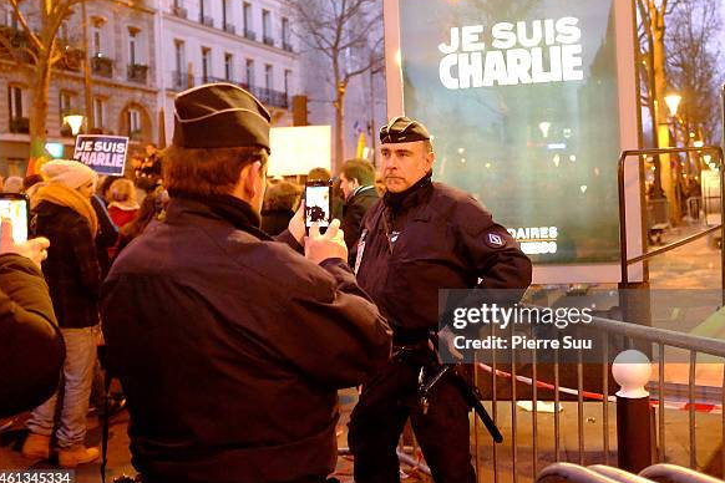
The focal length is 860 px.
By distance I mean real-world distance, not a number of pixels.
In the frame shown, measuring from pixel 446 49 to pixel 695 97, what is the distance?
50002 millimetres

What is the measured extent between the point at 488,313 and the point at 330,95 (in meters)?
52.8

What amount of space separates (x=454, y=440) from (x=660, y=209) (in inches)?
949

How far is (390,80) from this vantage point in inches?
287

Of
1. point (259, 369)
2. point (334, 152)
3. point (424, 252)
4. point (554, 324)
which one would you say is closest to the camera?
point (259, 369)

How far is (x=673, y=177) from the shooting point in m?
33.5

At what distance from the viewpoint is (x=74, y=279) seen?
6394 millimetres

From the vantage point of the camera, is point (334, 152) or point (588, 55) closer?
point (588, 55)

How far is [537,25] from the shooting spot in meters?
6.91

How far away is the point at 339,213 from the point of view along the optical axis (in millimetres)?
8604

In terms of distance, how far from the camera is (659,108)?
90.3ft

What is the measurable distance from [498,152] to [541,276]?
1.11 m

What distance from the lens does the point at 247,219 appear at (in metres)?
2.51

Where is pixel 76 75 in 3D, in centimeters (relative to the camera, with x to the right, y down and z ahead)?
(-1347, -783, 4077)

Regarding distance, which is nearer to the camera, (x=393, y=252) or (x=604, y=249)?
(x=393, y=252)

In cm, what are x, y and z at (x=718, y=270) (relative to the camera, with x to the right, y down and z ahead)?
(729, 60, 1762)

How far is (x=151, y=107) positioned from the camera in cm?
4616

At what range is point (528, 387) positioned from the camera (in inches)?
275

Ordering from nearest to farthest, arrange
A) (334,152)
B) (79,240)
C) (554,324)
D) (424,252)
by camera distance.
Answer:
(424,252), (554,324), (79,240), (334,152)

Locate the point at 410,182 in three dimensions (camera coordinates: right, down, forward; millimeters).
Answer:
(255, -315, 4588)

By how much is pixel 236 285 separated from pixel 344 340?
35cm

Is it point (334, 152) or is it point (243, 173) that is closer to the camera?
point (243, 173)

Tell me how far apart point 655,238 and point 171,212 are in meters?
22.8
